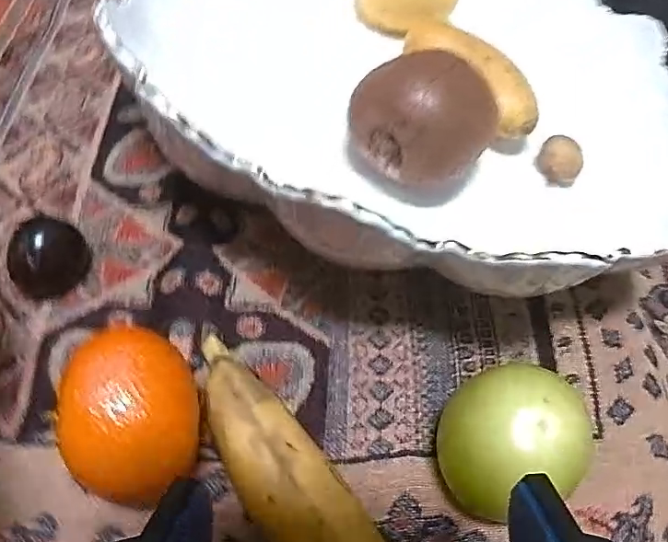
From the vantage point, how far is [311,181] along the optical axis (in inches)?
8.93

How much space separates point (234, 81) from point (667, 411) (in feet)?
0.767

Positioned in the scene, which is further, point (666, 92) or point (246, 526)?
point (666, 92)

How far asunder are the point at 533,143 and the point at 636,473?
16.6 centimetres

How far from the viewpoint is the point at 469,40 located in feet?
0.812

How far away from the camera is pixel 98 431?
0.125 m

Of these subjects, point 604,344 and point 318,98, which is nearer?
point 604,344

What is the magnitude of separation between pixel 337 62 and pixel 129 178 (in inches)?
4.92

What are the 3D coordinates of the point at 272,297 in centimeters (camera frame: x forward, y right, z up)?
(20.0, -2.2, -0.9)

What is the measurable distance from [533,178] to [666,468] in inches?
5.62

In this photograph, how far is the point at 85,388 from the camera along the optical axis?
0.424ft

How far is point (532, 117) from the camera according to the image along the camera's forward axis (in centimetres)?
24.1

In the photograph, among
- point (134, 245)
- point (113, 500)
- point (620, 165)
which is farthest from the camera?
point (620, 165)

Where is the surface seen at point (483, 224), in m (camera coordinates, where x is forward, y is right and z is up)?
(0.230, 0.061, 0.020)

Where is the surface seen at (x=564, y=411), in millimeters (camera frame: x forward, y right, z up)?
(144, 63, -38)

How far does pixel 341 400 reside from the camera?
0.180m

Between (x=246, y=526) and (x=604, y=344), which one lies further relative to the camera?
(x=604, y=344)

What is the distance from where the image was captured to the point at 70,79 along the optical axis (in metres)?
0.251

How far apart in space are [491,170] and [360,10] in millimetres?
125

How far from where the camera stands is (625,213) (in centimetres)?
21.9

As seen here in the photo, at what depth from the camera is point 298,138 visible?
9.48 inches

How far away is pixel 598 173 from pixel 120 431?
23.5cm

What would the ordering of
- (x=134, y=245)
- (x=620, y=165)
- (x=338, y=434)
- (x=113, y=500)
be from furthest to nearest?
(x=620, y=165) → (x=134, y=245) → (x=338, y=434) → (x=113, y=500)
